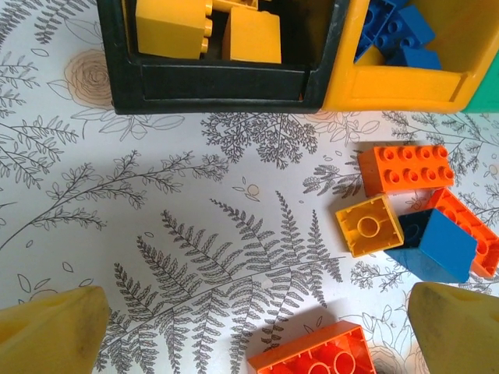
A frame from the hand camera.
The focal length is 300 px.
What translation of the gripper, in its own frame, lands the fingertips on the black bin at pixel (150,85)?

left 5.4 cm / up 5.2 cm / forward 9.0 cm

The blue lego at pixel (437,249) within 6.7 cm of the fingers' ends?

no

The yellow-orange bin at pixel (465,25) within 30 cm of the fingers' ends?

yes

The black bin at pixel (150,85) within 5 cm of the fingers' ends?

no

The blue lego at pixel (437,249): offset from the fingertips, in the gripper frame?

right 11.2 cm / down 4.3 cm / forward 8.1 cm

